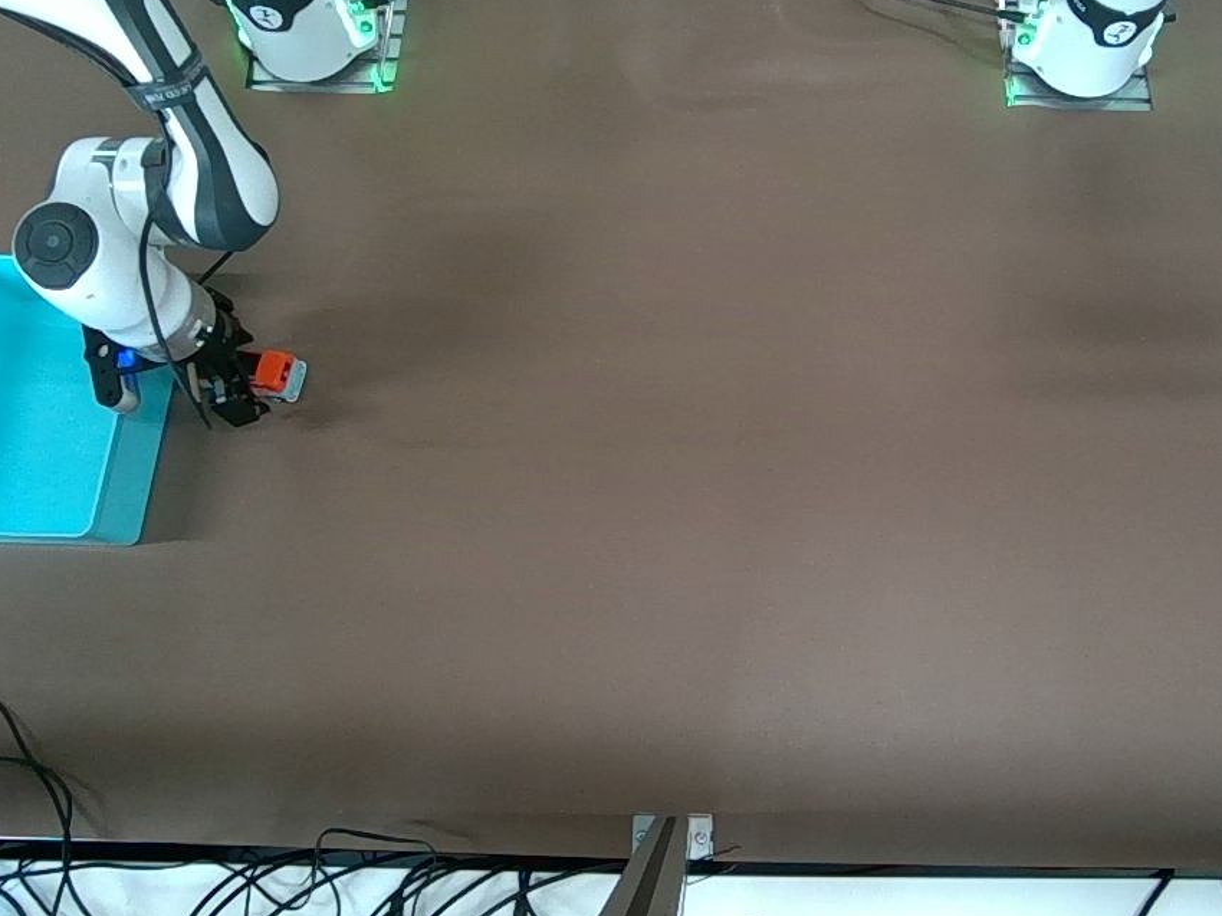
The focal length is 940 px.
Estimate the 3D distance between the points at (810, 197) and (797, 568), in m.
0.474
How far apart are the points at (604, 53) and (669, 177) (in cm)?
19.9
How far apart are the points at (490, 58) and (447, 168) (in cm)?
17.6
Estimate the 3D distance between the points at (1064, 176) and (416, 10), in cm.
89.9
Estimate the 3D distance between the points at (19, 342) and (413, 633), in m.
0.609
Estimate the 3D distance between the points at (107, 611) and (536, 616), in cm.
47.6
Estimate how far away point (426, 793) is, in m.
0.971
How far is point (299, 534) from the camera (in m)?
1.062
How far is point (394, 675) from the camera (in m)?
1.013
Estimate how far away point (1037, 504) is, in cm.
106.9
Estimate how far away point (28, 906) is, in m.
0.951
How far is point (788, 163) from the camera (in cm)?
121.1
